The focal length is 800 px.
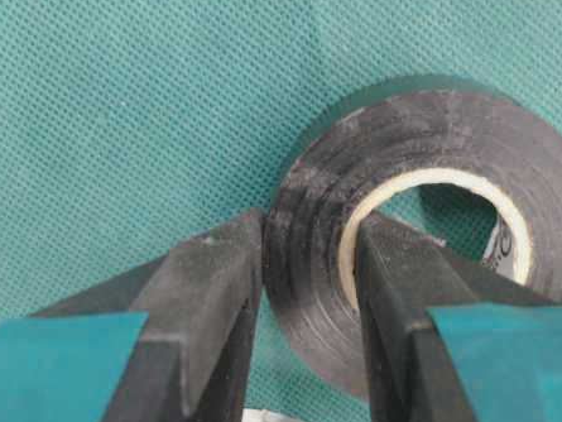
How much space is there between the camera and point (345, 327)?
150 mm

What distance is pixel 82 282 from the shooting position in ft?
0.588

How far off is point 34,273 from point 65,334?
9.9 cm

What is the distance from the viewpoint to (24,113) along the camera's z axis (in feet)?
0.552

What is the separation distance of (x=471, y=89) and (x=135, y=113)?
0.070m

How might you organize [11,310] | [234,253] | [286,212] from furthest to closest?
[11,310] → [286,212] → [234,253]

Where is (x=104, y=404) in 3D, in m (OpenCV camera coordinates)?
(-0.016, 0.017, 0.072)

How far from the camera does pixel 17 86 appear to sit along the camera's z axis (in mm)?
167

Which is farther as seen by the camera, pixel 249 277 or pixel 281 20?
pixel 281 20

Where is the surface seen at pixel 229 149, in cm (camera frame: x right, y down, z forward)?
(-1.1, -1.3, 16.9)

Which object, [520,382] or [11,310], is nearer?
[520,382]

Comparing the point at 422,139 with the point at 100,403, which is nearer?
the point at 100,403

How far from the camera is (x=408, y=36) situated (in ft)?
0.530

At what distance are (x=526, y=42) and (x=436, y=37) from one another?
0.72 inches

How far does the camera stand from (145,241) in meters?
0.176

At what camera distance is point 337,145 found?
0.456ft

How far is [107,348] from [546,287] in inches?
3.54

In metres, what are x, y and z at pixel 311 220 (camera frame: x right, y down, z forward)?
(0.005, 0.002, 0.144)

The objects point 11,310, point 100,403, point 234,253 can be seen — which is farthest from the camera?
point 11,310

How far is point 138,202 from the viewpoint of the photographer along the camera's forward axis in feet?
0.569

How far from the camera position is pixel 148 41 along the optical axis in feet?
0.535

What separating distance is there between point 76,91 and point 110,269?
40mm

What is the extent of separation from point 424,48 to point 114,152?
0.068m
